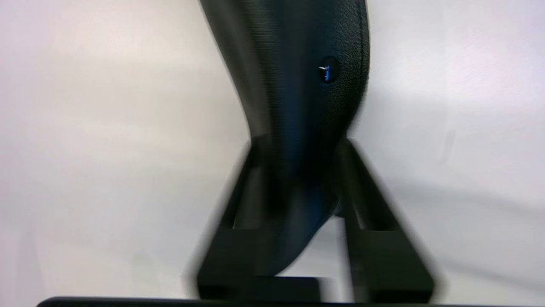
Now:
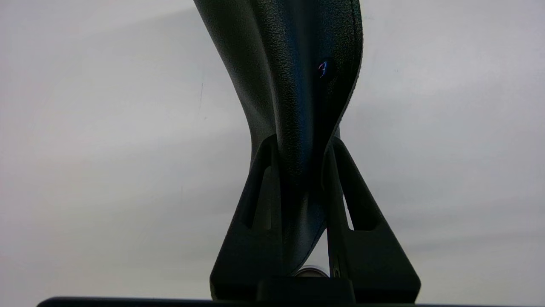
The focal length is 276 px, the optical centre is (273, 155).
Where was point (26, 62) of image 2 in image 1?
out of view
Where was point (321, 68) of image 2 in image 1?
moved
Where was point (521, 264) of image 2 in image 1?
out of view
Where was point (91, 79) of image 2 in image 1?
out of view
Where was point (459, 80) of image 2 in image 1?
out of view
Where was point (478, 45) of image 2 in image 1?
out of view
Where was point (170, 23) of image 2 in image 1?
out of view
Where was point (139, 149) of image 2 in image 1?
out of view
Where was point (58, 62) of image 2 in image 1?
out of view
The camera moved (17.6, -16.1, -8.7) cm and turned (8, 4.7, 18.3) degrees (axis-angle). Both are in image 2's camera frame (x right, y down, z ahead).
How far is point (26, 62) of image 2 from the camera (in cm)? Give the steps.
Same point in image 1: out of view, so can't triangulate
Depth ≈ 24.8 cm
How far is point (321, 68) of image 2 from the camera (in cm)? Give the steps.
Same point in image 1: it moved, so can't triangulate
Depth ≈ 11.2 cm
